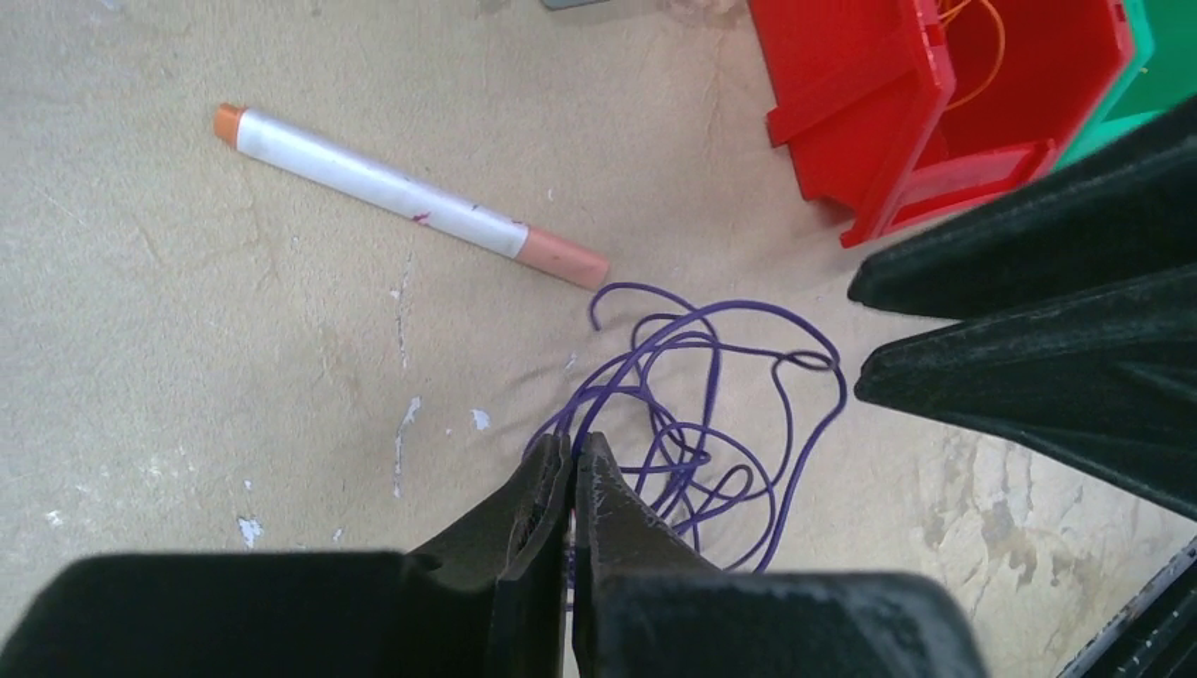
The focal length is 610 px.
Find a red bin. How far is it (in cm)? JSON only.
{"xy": [908, 154], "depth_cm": 20.6}
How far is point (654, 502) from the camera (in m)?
0.221
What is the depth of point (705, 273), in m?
0.239
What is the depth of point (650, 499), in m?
0.221
